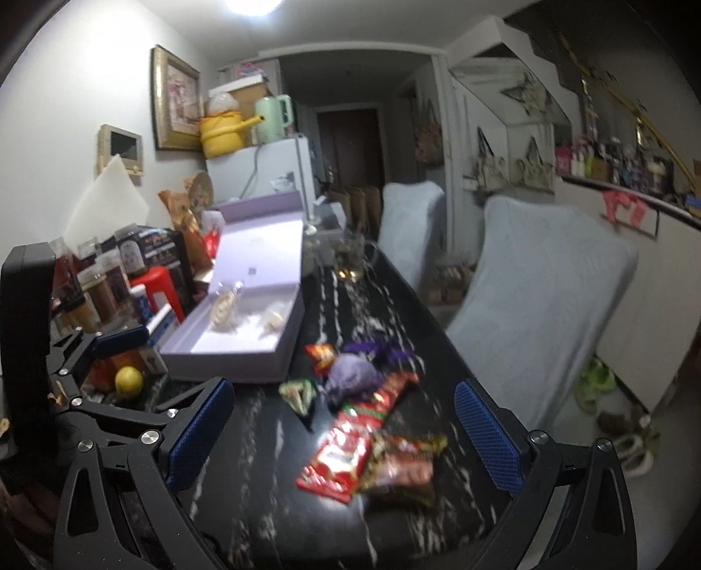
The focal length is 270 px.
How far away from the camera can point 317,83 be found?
219.6 cm

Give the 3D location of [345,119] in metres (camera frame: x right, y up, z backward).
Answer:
(0.002, 2.658, -3.359)

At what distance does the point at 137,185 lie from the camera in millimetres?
648

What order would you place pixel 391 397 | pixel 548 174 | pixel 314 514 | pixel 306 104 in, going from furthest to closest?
pixel 306 104 → pixel 548 174 → pixel 391 397 → pixel 314 514

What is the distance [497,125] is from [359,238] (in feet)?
6.813

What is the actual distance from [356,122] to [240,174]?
311.7 centimetres

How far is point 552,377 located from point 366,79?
3103mm

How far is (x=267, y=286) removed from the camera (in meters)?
0.552

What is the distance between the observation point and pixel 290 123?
108.1 centimetres

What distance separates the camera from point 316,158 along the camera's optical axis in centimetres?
347.6

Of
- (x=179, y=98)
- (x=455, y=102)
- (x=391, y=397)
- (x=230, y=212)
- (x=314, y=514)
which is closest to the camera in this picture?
(x=314, y=514)

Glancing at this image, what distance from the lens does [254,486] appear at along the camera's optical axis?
0.751ft

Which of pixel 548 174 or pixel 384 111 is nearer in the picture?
pixel 548 174

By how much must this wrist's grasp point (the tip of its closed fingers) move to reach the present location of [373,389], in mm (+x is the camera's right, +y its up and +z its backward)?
(36, -81, -210)

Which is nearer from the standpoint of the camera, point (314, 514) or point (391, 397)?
point (314, 514)

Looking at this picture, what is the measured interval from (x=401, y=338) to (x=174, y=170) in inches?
44.03

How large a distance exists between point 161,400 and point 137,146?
0.812m

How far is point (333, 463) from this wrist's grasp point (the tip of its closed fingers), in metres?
0.180

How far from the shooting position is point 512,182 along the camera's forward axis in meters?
1.876

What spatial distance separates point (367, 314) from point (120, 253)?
0.544m

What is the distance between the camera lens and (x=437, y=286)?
1.839 metres

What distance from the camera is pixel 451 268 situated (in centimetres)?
190.5

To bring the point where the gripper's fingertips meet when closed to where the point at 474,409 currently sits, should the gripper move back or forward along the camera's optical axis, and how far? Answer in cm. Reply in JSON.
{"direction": "back", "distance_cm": 3.5}

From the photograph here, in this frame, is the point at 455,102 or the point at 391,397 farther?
the point at 455,102

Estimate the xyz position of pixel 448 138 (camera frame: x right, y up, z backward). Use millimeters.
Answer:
(793, 1230, -1697)

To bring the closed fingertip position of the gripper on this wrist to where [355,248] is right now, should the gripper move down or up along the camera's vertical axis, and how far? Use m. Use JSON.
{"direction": "up", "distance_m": 0.157}

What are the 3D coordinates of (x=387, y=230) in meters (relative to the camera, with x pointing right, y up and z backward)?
(0.173, 0.280, -1.063)
